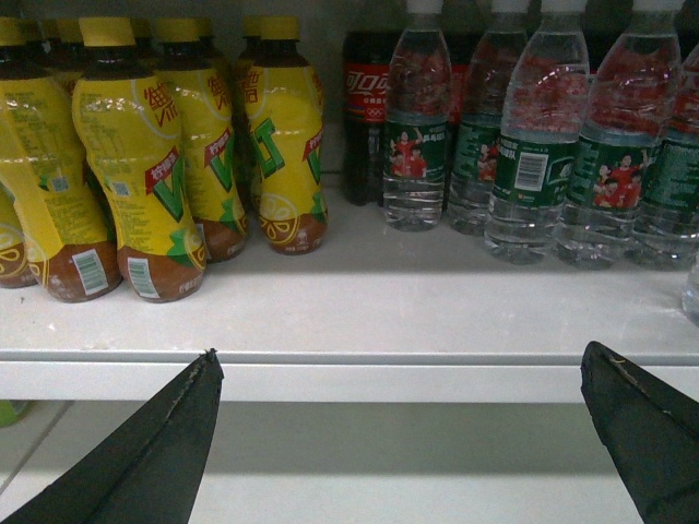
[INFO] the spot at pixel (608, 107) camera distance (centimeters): 34.5
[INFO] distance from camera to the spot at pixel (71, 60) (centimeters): 31.7
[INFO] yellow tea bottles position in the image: (143, 176)
